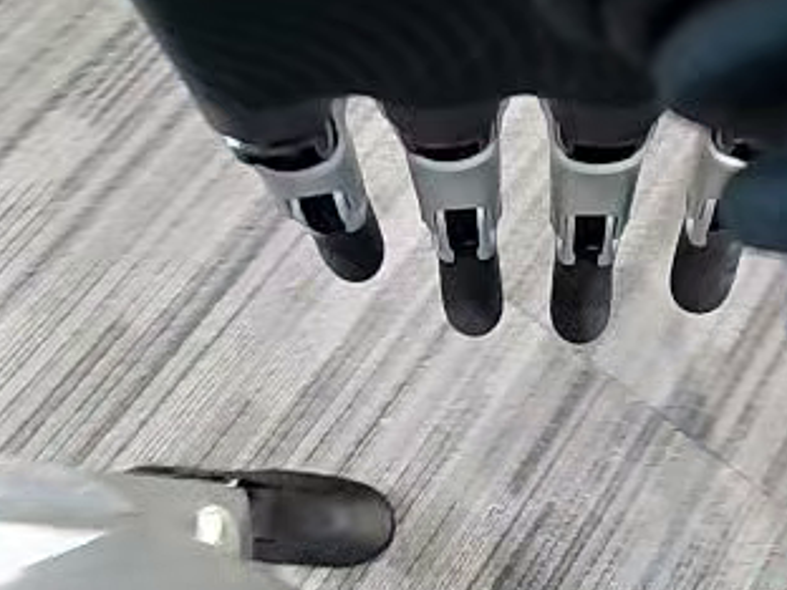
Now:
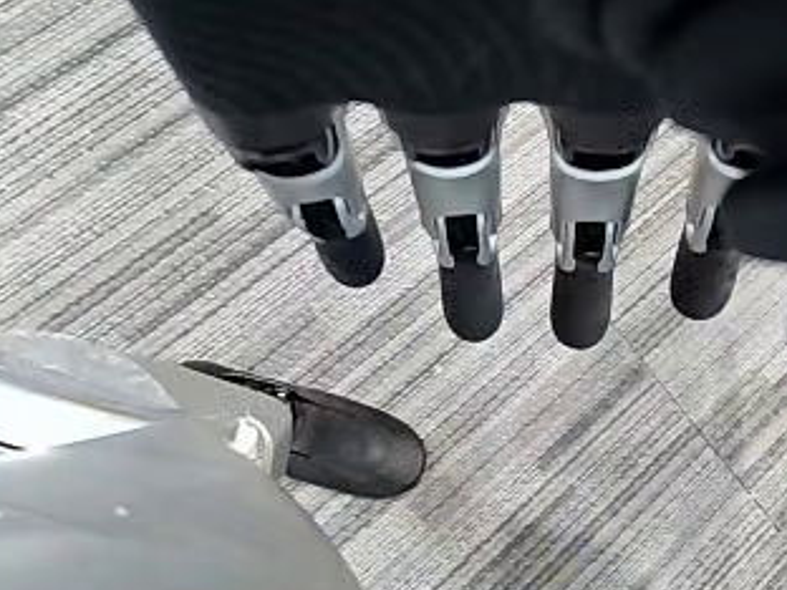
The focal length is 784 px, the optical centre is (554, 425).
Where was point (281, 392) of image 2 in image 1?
[233, 481]
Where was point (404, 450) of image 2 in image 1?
[369, 511]
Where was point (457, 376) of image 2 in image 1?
[408, 423]
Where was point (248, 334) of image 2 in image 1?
[185, 434]
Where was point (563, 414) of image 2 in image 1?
[524, 433]
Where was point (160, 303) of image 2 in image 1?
[91, 422]
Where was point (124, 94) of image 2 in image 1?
[7, 222]
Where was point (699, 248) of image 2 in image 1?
on the gripper
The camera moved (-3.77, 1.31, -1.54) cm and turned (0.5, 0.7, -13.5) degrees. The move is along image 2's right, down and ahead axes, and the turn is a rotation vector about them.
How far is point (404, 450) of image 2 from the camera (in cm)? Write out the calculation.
Same point in image 1: (369, 511)
Lens distortion: small
Without the rotation = (369, 511) rotated by (-0.5, -0.7, 13.5) degrees = (343, 471)
Parallax in x = 343 - 404 = -61 px
Pixels from centre = 343 - 554 = -211 px
Depth = (focal length * move right - pixels from centre * move ahead) / parallax = (784 * (-3.77) - (-211) * (-1.54)) / (-61) = (-2955.68 - 324.94) / (-61) = -3280.62 / (-61) = 53.8 cm
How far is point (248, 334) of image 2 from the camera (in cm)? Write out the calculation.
Same point in image 1: (185, 434)
Lens distortion: small
Without the rotation = (185, 434) rotated by (-0.5, -0.7, 13.5) degrees = (181, 353)
Parallax in x = 181 - 248 = -67 px
Pixels from centre = 181 - 554 = -373 px
Depth = (focal length * move right - pixels from centre * move ahead) / parallax = (784 * (-3.77) - (-373) * (-1.54)) / (-67) = (-2955.68 - 574.42) / (-67) = -3530.1 / (-67) = 52.7 cm
